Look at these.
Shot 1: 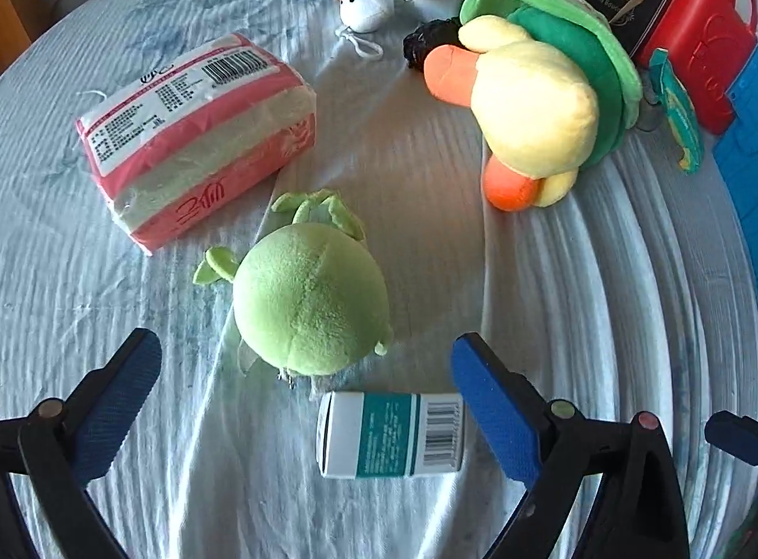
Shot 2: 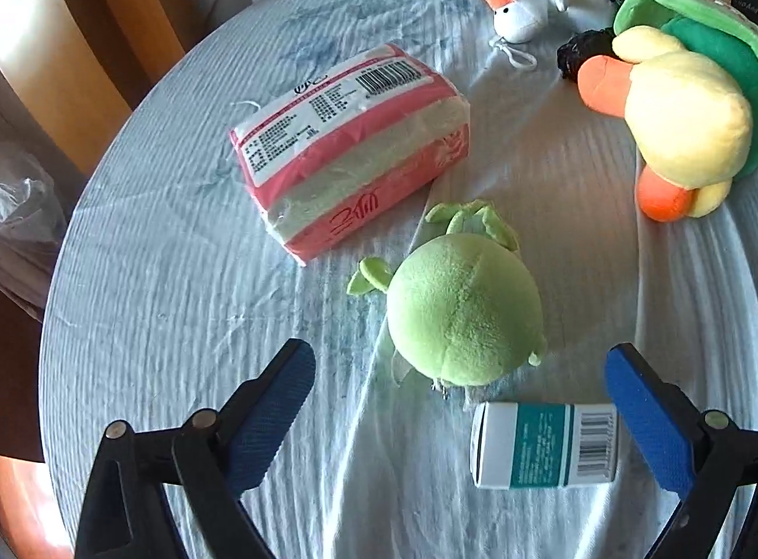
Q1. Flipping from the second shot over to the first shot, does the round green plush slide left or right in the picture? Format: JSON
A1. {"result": "left"}

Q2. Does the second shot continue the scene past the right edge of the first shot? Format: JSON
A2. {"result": "no"}

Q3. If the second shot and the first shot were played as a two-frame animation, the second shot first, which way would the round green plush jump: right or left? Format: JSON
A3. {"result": "left"}

